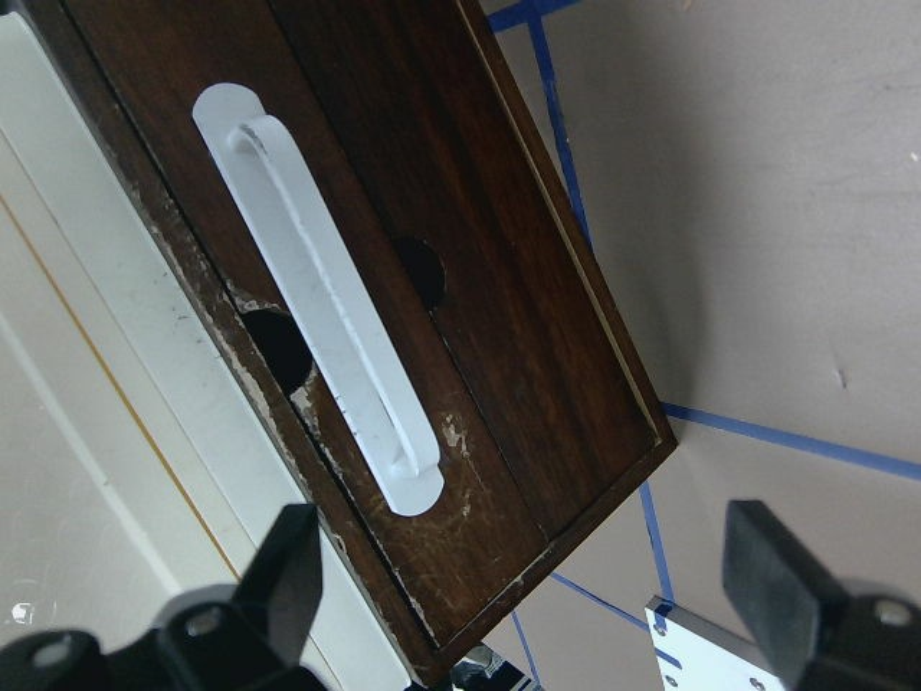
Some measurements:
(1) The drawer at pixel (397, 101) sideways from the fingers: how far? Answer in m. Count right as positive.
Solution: -0.052
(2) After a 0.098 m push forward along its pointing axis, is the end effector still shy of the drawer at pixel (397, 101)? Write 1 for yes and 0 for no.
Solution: 1
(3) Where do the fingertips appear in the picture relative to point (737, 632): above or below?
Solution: above
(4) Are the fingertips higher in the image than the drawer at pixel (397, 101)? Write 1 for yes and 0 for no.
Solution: 0
